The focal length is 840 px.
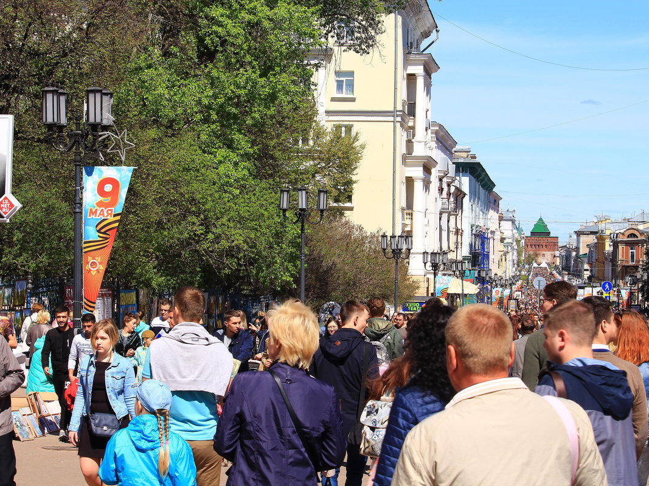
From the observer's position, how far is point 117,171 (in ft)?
47.3

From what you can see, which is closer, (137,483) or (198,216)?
(137,483)

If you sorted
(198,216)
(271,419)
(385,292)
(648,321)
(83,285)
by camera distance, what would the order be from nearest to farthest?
1. (271,419)
2. (83,285)
3. (648,321)
4. (198,216)
5. (385,292)

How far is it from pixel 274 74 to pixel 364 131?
948 inches

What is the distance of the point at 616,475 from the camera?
14.2ft

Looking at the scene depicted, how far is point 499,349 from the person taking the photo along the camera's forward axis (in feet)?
10.5

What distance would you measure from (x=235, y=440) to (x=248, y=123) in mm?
21877

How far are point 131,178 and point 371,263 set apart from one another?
1910cm

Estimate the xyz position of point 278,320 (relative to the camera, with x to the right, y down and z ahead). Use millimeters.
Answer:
(-271, 460, 4998)

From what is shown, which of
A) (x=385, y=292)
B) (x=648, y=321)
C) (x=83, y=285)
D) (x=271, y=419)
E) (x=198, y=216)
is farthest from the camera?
(x=385, y=292)

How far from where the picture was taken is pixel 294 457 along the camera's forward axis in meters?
4.77

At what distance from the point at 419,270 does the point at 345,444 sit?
4944 centimetres

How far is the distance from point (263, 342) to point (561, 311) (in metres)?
8.35

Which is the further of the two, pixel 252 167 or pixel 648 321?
pixel 252 167

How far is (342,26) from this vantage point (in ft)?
99.9

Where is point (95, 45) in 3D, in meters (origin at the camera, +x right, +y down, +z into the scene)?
(-6.03, -5.20, 22.25)

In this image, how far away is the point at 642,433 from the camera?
534 centimetres

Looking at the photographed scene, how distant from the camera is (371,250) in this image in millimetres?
40716

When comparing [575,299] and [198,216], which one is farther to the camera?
[198,216]

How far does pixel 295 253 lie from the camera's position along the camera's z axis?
93.7 feet

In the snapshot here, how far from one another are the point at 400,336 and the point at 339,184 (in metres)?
27.5

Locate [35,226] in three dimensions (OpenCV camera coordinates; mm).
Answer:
(-6713, -375, 19669)

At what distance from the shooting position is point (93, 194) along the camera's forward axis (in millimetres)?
14243
